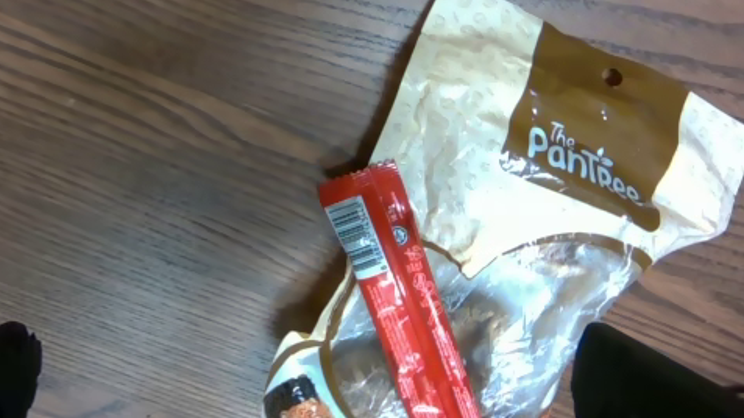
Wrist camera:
please estimate depth for the beige snack pouch
Roughly is fine. -> 192 mm
Lining up with the brown header — what's the left/right and up/down move for the gripper? Roughly is fine. -> 115 mm to the right, 5 mm up
To center the gripper on the red stick pack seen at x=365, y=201, go left or right? -> Right
Estimate how far the beige snack pouch sits to the left or right of the gripper tips. Roughly is fine. -> 106 mm to the right
How far ahead along the tool axis is the red stick pack from the TCP? Roughly is fine. -> 106 mm
Given the gripper's current pointing direction, how far ahead of the fingertips is the brown header? Roughly is fine. -> 112 mm
